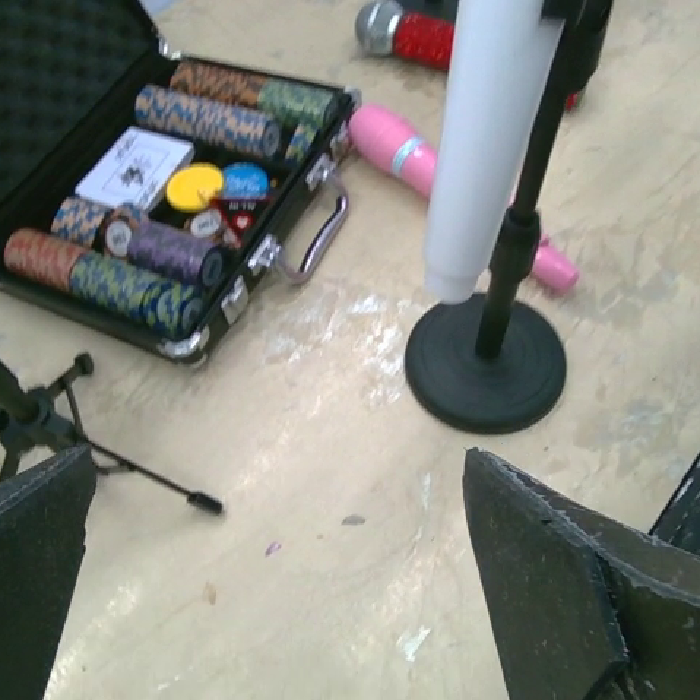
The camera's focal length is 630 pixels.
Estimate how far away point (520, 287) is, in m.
0.475
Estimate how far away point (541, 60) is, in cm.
20.7
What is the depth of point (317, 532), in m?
0.394
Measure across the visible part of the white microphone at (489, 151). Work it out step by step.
True size ≈ 3.1 cm
Edge pixels: (441, 144), (523, 156)
Size in pixels = sqrt((523 - 441)^2 + (156 - 144)^2) = 83 px
